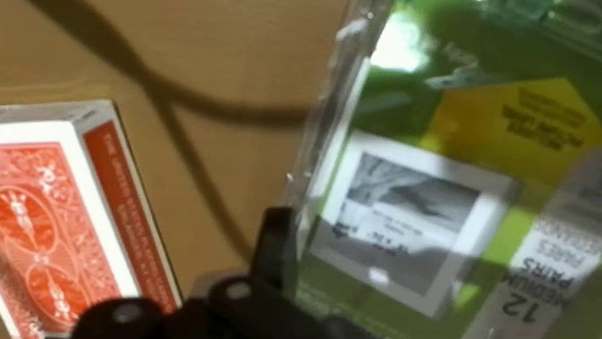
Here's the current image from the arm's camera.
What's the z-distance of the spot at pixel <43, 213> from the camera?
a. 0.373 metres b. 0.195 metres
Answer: b
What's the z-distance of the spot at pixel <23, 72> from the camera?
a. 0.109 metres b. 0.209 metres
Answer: b
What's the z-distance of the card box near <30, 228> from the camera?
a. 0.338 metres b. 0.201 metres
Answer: b
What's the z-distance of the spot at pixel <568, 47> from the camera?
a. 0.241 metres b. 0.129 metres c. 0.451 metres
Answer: b
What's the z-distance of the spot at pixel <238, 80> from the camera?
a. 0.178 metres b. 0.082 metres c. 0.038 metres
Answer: a
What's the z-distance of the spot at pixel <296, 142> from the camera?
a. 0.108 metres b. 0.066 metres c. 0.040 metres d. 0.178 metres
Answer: d
